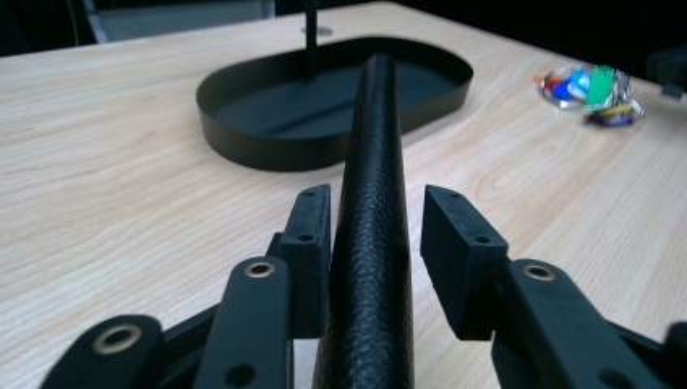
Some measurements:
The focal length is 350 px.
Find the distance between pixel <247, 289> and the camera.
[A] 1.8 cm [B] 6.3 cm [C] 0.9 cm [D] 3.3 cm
[B] 6.3 cm

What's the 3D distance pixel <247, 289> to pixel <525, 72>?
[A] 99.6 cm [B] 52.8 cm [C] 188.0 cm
[B] 52.8 cm

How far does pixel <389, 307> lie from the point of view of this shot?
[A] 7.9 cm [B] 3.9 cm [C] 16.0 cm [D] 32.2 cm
[A] 7.9 cm

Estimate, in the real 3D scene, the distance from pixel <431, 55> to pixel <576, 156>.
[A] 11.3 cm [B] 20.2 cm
[B] 20.2 cm

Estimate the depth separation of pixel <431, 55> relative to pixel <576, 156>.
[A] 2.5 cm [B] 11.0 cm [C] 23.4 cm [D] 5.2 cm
[B] 11.0 cm

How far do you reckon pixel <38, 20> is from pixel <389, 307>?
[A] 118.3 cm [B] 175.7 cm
[B] 175.7 cm

